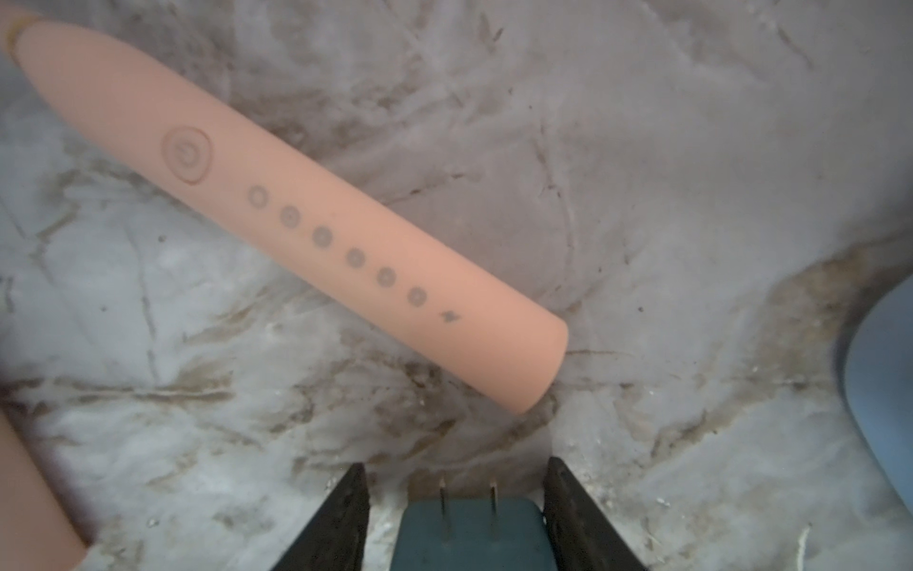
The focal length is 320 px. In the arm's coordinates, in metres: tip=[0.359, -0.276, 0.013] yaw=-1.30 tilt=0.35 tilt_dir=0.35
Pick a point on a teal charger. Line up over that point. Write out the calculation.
Teal charger: pixel (470, 534)
Where the gripper would land: (451, 478)
Gap right in the image ~ 0.005 m
Gap up in the image ~ -0.004 m
Image right, in the arm's axes = (cos(yaw), sin(yaw)) = (cos(-1.30), sin(-1.30)) = (0.267, -0.964)
Image up, in the arm's axes = (-sin(yaw), cos(yaw)) = (0.964, 0.267)
Move = gap right * image right + gap up * image up = 0.005 * (0.267, -0.964) + (-0.004) * (0.964, 0.267) = (-0.003, -0.006) m
New position = tip + move = (0.359, -0.276) + (-0.003, -0.006) = (0.356, -0.282) m
Length of the move = sqrt((-0.003)**2 + (-0.006)**2) = 0.007 m
Already lined up (within 0.02 m)? 0.007 < 0.02, so yes
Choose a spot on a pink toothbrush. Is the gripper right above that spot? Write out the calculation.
Pink toothbrush: pixel (296, 222)
Where the gripper would land: (451, 478)
Gap right in the image ~ -0.032 m
Gap up in the image ~ 0.068 m
Image right, in the arm's axes = (cos(yaw), sin(yaw)) = (cos(-1.30), sin(-1.30)) = (0.267, -0.964)
Image up, in the arm's axes = (-sin(yaw), cos(yaw)) = (0.964, 0.267)
Move = gap right * image right + gap up * image up = -0.032 * (0.267, -0.964) + 0.068 * (0.964, 0.267) = (0.057, 0.049) m
New position = tip + move = (0.359, -0.276) + (0.057, 0.049) = (0.416, -0.227) m
Length of the move = sqrt(0.057**2 + 0.049**2) = 0.075 m
Lined up (within 0.02 m)? 0.075 >= 0.02, so no
